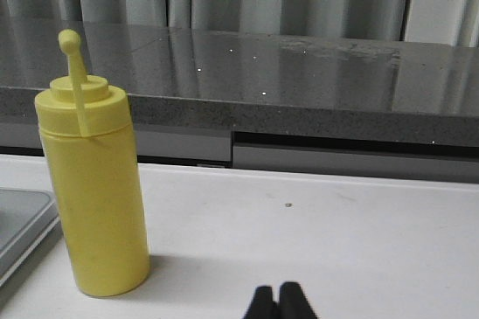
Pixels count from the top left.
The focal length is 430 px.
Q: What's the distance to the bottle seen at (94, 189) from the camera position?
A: 30.9 cm
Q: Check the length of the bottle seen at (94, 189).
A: 20.5 cm
